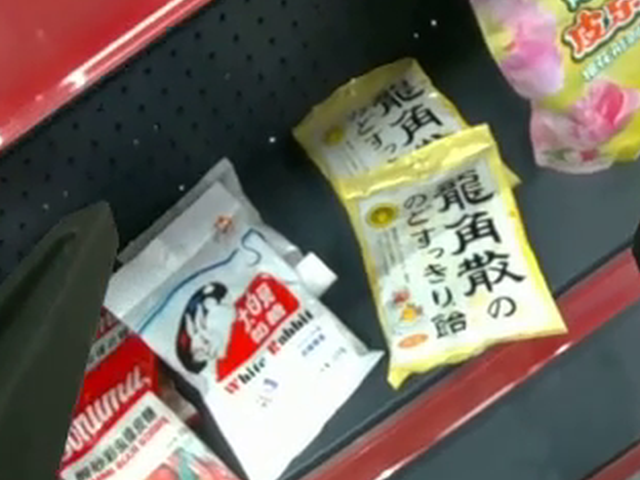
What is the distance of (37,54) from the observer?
0.170 metres

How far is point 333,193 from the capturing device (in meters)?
0.606

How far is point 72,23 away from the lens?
0.555 ft

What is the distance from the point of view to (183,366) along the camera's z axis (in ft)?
1.729

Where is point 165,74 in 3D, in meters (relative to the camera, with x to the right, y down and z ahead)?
(-0.127, -0.135, 0.567)

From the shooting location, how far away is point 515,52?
1.473 ft

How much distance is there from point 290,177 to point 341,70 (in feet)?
0.366

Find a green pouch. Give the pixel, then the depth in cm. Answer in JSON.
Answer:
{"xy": [618, 3], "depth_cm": 43.9}

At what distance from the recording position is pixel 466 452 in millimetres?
839

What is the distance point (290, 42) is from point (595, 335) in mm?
536

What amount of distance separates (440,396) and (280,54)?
324 millimetres

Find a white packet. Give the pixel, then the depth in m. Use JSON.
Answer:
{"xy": [249, 341], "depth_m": 0.524}

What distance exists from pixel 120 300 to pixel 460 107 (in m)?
0.336

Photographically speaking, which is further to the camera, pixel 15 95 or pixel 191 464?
pixel 191 464

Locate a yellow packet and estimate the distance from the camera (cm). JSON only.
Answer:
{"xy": [464, 259], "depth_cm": 50.8}

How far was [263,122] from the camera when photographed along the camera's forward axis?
64.0 centimetres

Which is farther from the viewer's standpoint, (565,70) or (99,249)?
(565,70)

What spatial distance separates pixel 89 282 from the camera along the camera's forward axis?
0.380 ft

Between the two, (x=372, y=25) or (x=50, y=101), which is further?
(x=372, y=25)

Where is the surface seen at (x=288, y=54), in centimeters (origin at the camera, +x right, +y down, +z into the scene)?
(-2.8, -16.3, 60.8)
